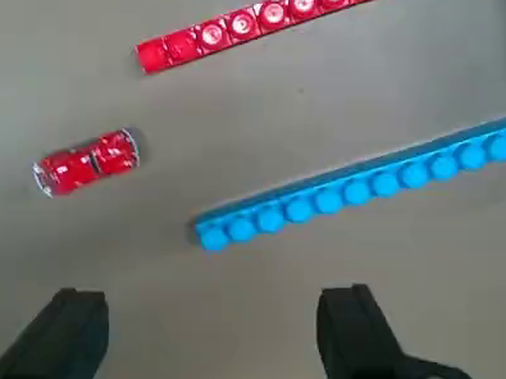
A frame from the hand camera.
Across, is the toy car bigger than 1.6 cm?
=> yes
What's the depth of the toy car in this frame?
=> 51.9 cm
